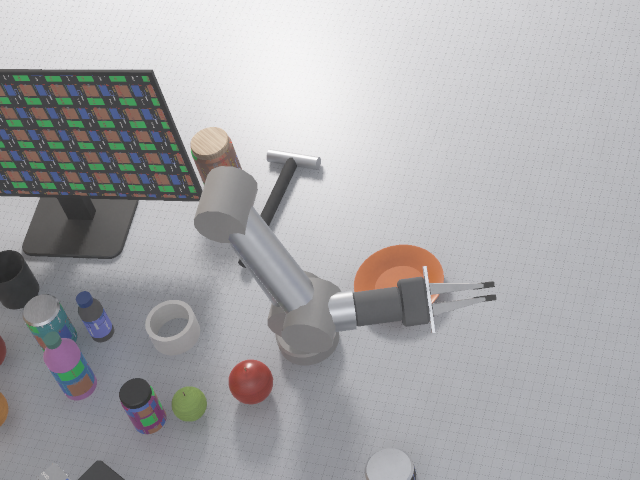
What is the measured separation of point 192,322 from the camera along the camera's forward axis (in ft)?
9.030

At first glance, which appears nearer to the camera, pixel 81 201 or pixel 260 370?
pixel 260 370

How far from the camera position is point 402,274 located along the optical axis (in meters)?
2.778

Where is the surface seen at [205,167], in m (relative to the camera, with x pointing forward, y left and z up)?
(2.915, 0.227, 0.143)

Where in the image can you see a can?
[47,318]

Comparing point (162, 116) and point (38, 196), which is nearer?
point (162, 116)

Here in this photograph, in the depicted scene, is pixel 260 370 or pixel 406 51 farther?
pixel 406 51

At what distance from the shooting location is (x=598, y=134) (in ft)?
9.499

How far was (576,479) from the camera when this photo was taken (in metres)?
2.455

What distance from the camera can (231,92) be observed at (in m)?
3.168

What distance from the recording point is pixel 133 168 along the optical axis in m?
2.823

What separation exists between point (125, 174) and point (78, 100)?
0.699 ft

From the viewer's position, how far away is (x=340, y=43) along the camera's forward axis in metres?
3.192

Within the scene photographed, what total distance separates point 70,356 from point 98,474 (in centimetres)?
21.8

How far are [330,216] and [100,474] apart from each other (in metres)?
0.678

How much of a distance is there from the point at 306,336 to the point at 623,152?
809 millimetres

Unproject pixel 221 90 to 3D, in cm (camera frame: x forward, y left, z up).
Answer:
(317.7, 21.2, 32.2)

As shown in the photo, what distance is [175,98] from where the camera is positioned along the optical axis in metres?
3.190
